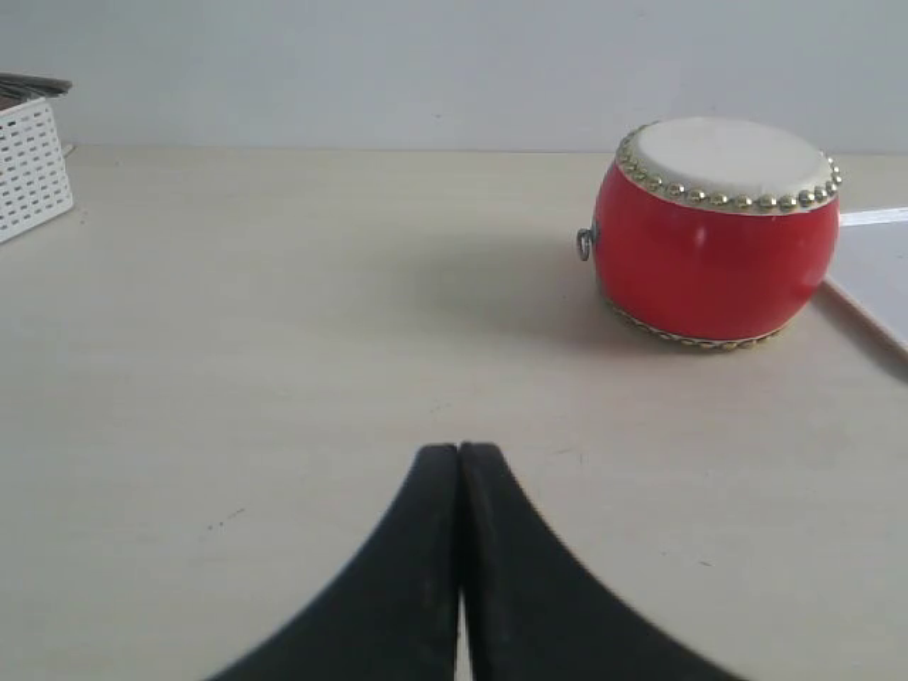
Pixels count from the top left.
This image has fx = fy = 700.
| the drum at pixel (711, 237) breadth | 5.2 inches |
